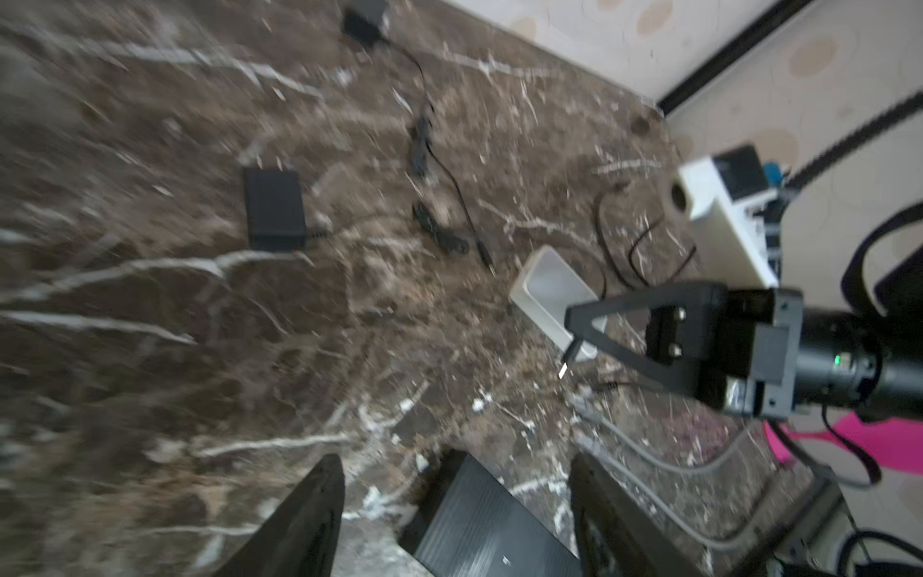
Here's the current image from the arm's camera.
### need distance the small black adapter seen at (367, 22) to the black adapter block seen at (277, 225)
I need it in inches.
I'd say 9.0 inches.

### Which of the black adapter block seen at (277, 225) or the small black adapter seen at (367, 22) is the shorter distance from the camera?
The nearer one is the black adapter block.

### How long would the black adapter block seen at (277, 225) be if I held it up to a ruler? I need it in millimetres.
Somewhere around 59 millimetres.

